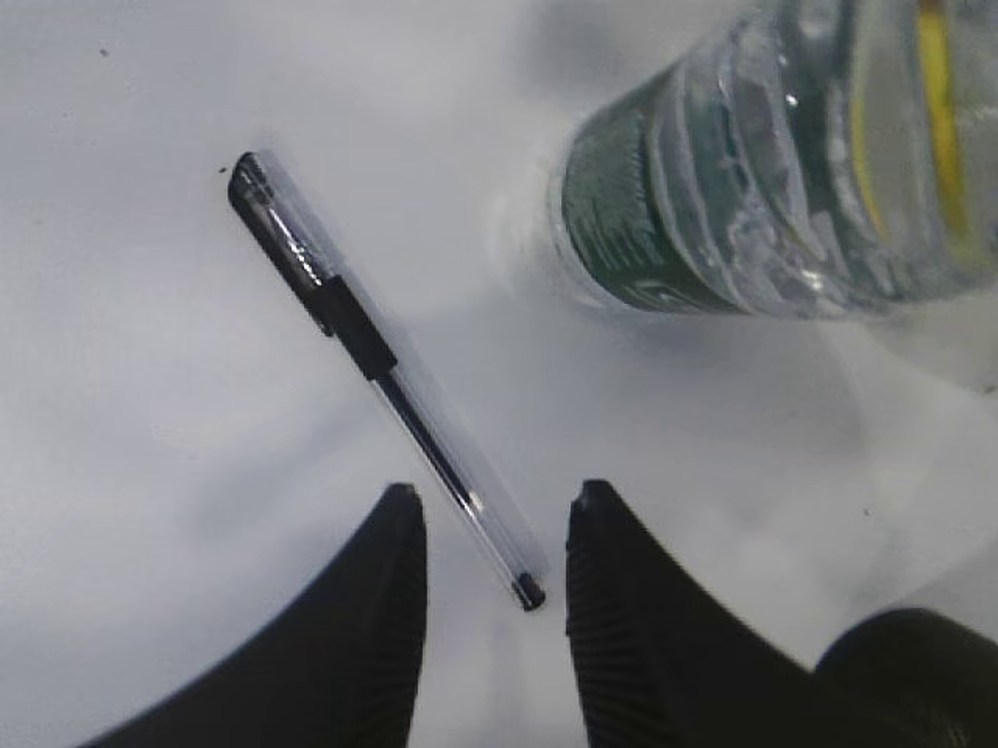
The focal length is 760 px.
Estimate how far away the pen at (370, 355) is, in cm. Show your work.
True span ≈ 15.3 cm
Edge pixels: (236, 166), (543, 600)
Apparent span = √((543 - 236)² + (600 - 166)²) = 532 px
Distance from the camera = focal length × true span / apparent span = 760 × 15.3 / 532 = 21.9 cm
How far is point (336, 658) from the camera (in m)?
0.073
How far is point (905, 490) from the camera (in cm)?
26.7
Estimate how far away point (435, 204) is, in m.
0.225
